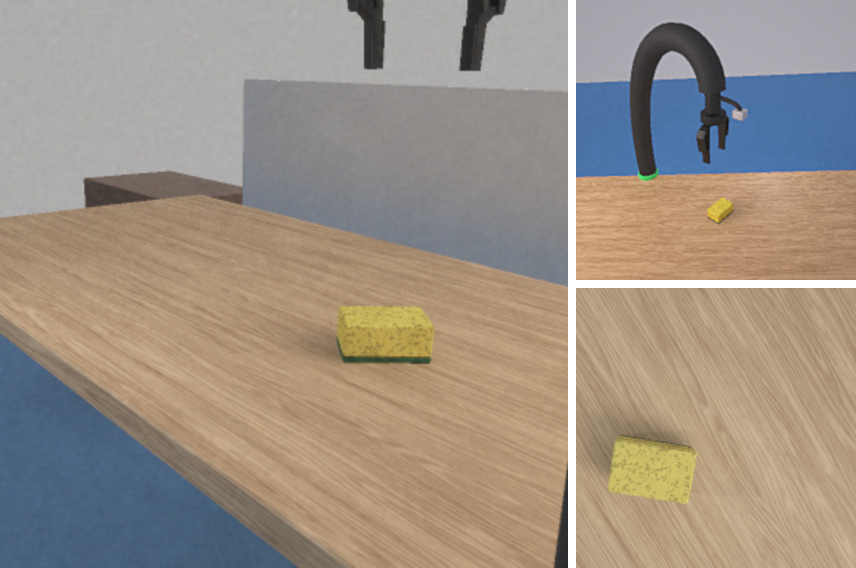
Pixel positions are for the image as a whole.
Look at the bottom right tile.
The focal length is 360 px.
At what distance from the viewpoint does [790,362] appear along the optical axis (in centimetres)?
42.7

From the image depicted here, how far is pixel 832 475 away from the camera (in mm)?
449

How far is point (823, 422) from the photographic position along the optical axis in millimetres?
441

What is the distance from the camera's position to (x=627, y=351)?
15.44 inches

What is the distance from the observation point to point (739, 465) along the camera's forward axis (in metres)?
0.428

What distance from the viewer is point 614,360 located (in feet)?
1.281

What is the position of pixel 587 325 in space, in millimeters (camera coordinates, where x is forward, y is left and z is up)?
(381, 142, 114)

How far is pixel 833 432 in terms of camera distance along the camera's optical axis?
0.444m

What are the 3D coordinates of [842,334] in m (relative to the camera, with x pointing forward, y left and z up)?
(0.434, -0.138, 0.106)

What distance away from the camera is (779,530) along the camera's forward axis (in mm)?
444

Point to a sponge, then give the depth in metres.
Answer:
(652,469), 0.370 metres
